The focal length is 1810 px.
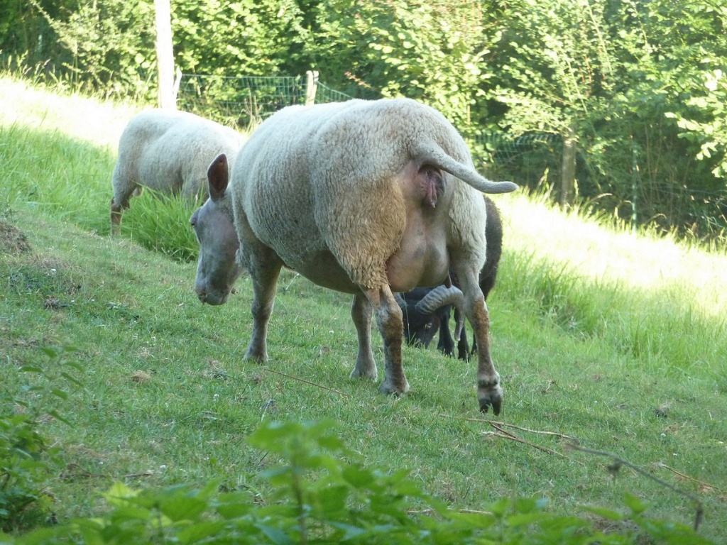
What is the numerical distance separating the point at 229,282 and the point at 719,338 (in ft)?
28.4

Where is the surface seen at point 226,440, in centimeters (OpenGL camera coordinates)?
(-62, -76, -824)

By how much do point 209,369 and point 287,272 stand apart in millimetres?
10697

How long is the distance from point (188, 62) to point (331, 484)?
1796 inches

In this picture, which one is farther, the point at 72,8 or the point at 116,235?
the point at 72,8

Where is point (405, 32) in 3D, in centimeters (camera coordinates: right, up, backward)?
(93, 527, -3966)

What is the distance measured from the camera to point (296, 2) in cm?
5191

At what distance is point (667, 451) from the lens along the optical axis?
10.7m

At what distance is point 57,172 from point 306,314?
28.6 ft

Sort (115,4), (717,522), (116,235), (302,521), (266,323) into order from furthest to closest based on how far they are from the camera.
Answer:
(115,4)
(116,235)
(266,323)
(717,522)
(302,521)

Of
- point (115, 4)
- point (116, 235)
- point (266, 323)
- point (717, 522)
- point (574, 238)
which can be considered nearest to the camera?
point (717, 522)

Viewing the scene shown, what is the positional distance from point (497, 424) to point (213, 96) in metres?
35.3

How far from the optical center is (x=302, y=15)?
51.2m

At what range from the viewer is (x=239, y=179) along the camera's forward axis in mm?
12477

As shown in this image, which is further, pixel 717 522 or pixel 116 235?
pixel 116 235

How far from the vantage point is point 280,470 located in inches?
125

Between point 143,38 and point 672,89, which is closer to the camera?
point 672,89

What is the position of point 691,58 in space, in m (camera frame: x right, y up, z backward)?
(6.68, 4.35, -36.81)

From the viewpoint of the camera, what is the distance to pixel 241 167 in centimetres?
1249

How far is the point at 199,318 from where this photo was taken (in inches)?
583

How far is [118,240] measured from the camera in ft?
68.7

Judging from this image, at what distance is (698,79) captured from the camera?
35.4 metres

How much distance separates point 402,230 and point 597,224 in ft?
71.5
